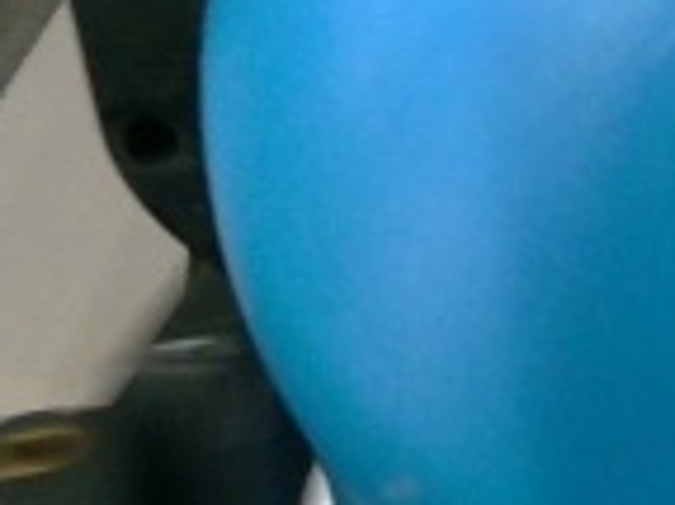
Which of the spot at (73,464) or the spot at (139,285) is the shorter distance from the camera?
The spot at (73,464) is in front.
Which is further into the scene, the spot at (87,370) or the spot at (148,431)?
The spot at (87,370) is more distant.
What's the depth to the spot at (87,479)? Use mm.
It's about 78 mm away.
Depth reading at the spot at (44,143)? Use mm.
The spot at (44,143) sits about 1406 mm away.
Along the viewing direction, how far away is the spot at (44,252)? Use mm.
1285 mm or so.
